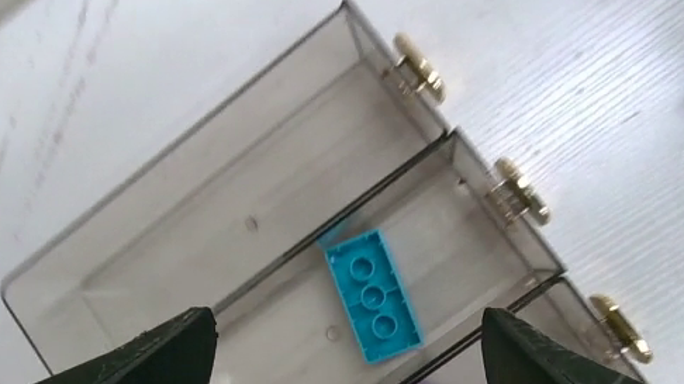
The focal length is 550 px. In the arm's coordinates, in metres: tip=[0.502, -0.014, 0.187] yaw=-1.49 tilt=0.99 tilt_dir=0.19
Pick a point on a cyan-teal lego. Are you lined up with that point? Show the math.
Cyan-teal lego: at (363, 269)
Going straight down, the gripper lands at: (401, 315)
Gap right in the picture ≈ -0.019 m
Gap up in the picture ≈ 0.024 m
Picture right, in the arm's axes = (cos(yaw), sin(yaw)) = (cos(-1.49), sin(-1.49)) = (0.081, -0.997)
Picture up, in the arm's axes = (-sin(yaw), cos(yaw)) = (0.997, 0.081)
Move = gap right · picture right + gap up · picture up = -0.019 · (0.081, -0.997) + 0.024 · (0.997, 0.081) = (0.022, 0.021) m
New position = tip + move = (0.502, -0.014) + (0.022, 0.021) = (0.524, 0.007) m
Length of the move = √(0.022² + 0.021²) = 0.030 m
Lined up (within 0.02 m)? 0.030 ≥ 0.02, so no
